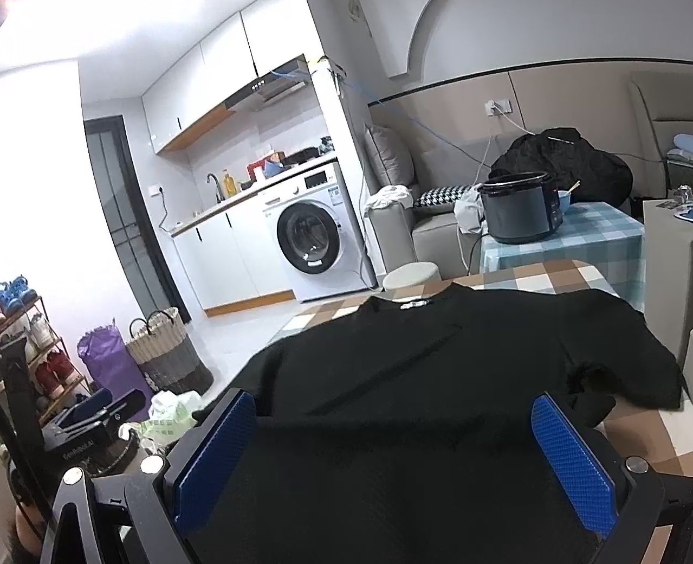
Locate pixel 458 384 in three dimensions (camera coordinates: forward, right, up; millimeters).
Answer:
(365, 133, -123)

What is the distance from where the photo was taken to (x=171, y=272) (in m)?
3.061

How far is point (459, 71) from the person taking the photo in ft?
7.251

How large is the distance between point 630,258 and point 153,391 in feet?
7.662

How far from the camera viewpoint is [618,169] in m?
1.244

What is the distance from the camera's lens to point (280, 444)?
0.366 m

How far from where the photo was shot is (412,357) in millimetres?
461

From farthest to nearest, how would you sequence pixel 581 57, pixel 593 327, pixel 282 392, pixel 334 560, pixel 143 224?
pixel 143 224, pixel 581 57, pixel 282 392, pixel 593 327, pixel 334 560

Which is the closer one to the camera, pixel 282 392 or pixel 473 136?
pixel 282 392

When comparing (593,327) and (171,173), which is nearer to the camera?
(593,327)

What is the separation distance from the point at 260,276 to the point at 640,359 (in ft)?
9.208

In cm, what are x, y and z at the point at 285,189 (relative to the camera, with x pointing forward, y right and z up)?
(241.0, -47.6, 69.9)

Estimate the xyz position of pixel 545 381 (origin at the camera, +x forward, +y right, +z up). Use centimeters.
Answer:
(29.9, 21.5, -10.8)

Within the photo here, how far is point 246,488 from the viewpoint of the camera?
0.313 metres

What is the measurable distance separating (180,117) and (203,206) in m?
1.031

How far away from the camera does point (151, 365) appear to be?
5.111 feet

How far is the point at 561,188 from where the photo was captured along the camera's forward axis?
134.4 centimetres

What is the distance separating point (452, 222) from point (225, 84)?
7.741 feet

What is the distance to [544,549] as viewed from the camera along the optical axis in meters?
0.148

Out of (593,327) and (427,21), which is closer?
(593,327)

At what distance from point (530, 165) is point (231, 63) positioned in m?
2.585

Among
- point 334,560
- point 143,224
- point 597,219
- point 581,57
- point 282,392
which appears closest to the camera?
point 334,560

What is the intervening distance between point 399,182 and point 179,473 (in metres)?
2.370
